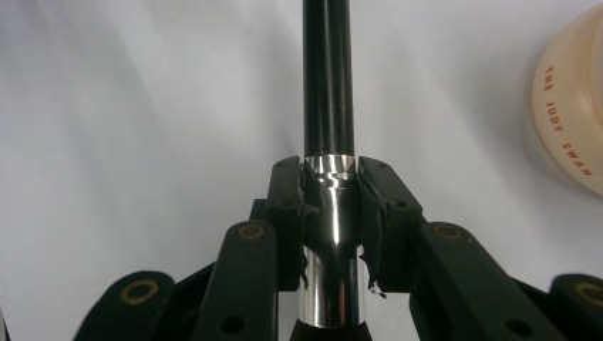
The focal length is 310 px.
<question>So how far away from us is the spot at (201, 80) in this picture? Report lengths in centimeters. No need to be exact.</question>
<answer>17 cm</answer>
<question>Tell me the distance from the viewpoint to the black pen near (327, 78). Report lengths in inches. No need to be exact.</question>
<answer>4 in</answer>
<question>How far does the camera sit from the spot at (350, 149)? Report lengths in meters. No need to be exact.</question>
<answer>0.10 m</answer>
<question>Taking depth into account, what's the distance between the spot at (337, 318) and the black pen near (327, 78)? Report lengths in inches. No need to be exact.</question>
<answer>3 in</answer>
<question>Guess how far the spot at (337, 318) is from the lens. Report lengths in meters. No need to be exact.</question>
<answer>0.09 m</answer>
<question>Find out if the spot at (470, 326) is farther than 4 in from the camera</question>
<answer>no</answer>
